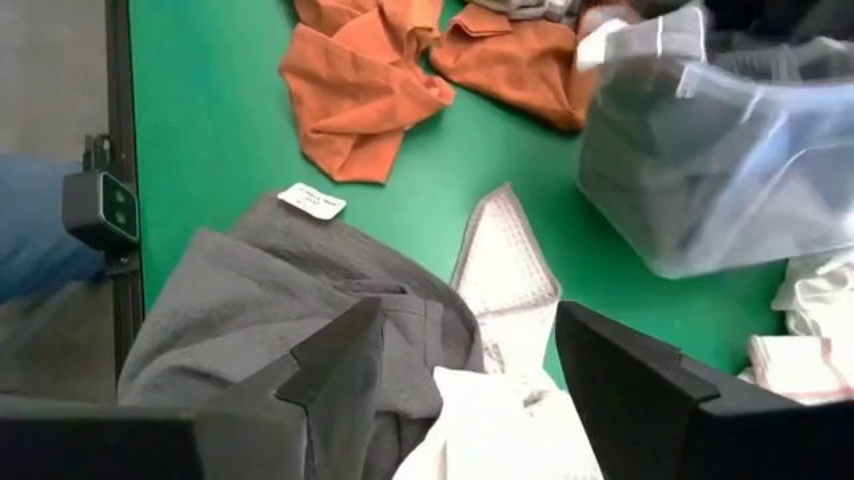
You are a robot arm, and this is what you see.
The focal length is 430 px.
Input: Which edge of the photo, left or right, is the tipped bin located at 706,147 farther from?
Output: Left.
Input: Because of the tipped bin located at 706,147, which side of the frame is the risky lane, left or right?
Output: Right.
